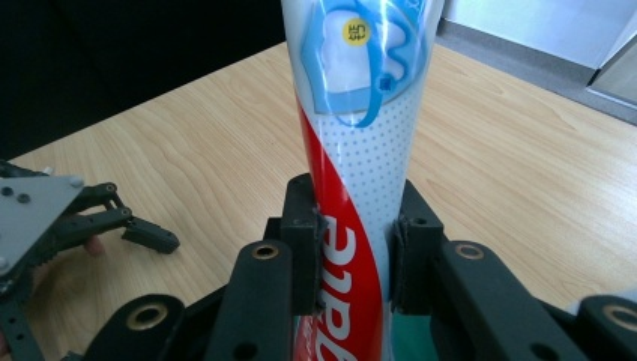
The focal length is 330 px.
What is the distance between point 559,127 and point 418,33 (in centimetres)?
35.5

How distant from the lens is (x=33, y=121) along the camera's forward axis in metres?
1.00

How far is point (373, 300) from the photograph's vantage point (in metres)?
0.08

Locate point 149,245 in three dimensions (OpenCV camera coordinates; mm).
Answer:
(-136, 53, 262)

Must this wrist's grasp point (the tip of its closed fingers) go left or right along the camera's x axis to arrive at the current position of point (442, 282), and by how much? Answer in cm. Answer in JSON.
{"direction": "right", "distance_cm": 1.8}

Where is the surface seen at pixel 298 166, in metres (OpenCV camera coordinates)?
(-0.020, -0.014, 0.328)

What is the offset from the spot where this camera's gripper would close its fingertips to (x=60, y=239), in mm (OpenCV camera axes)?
(-179, 33, 103)

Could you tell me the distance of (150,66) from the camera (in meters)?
1.13

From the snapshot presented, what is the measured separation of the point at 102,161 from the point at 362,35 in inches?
14.93

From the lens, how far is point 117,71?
1.08 metres

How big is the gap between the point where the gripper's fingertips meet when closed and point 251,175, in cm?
22.5

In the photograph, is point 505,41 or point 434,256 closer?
point 434,256

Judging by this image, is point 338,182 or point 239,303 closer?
point 239,303

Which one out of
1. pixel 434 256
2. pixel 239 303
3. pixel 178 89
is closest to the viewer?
pixel 239 303

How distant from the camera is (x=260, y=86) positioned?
1.393ft

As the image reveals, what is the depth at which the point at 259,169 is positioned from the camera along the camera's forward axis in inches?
12.94

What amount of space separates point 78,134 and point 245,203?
250mm

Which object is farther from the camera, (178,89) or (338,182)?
(178,89)

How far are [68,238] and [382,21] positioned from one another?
9.87 inches

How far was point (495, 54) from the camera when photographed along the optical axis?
1558 mm

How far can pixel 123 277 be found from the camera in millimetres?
263

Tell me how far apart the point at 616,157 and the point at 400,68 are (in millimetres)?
354

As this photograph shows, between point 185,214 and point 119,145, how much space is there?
14.6cm

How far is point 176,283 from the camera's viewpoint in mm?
256

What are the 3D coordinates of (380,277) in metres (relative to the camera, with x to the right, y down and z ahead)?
(0.016, 0.024, 0.081)

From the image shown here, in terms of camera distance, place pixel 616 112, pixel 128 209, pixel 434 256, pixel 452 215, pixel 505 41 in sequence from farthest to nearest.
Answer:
1. pixel 505 41
2. pixel 616 112
3. pixel 452 215
4. pixel 128 209
5. pixel 434 256

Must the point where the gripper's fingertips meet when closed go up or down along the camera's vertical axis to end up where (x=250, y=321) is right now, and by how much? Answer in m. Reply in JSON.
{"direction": "down", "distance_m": 0.016}
